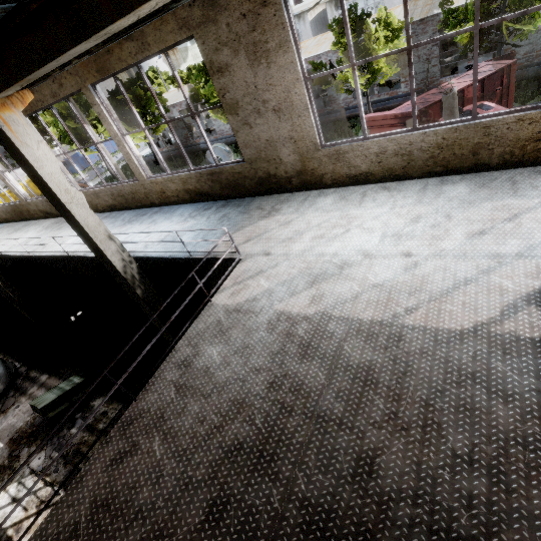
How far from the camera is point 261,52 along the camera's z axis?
599 centimetres

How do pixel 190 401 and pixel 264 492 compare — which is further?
pixel 190 401

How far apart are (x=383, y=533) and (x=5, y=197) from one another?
2215 inches

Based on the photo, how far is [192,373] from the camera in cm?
439

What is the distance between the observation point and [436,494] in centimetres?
246

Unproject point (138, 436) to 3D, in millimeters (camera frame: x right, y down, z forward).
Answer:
(-1573, 1993, 3915)

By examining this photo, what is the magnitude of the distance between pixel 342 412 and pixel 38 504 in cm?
958

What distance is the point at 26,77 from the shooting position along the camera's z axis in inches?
187

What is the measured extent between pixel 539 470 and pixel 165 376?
4.13 m

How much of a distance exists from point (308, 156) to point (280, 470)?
594 centimetres

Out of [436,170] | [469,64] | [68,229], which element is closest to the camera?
[436,170]

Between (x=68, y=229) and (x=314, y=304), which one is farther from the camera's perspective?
(x=68, y=229)

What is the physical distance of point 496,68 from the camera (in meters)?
13.7

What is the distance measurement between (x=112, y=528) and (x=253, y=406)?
1.73 m

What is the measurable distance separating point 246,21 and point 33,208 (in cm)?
1332

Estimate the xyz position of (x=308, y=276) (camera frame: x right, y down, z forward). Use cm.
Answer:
(61, 9, 513)

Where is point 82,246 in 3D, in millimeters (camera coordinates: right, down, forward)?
(-5689, -714, 10035)

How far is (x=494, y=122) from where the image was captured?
16.7ft

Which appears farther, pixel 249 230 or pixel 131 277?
pixel 131 277

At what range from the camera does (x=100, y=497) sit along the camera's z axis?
137 inches

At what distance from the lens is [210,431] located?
11.9 ft

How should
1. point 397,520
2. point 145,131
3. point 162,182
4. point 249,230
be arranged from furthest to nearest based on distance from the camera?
point 162,182, point 145,131, point 249,230, point 397,520

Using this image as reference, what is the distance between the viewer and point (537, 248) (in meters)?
3.92
